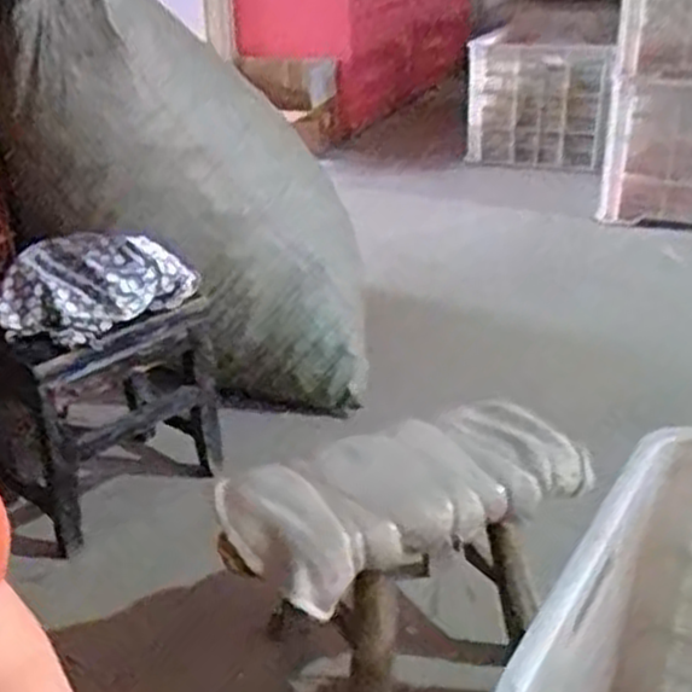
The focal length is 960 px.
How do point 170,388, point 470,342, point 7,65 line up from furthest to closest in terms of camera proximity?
point 470,342, point 170,388, point 7,65

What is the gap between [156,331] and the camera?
1225 millimetres

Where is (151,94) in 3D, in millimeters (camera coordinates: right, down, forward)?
(-275, -352, 1352)

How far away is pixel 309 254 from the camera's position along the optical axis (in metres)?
1.52

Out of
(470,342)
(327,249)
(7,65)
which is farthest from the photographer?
(470,342)

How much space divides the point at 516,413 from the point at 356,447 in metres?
0.21

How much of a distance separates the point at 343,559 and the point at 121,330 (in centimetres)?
48.2

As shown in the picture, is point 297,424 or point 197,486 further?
point 297,424

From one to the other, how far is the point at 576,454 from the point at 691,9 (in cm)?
144.7

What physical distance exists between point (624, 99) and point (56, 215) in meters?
1.50

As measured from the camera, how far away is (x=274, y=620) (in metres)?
1.06

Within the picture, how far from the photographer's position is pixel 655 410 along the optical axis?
5.554 feet

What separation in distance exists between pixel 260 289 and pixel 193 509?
35.0cm

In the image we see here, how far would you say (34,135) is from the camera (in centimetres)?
129.9

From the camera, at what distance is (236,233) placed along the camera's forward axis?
1.45 m

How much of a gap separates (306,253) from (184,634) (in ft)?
2.13

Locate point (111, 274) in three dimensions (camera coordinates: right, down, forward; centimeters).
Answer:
(-30.0, -9.2, 121.0)

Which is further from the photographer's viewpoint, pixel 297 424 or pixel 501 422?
pixel 297 424

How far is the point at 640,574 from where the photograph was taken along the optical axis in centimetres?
94.2

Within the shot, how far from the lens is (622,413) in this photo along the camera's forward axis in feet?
5.70

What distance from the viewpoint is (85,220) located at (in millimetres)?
1349

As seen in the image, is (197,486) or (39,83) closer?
(39,83)

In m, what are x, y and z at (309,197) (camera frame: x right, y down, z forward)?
(-0.060, -0.233, 1.537)
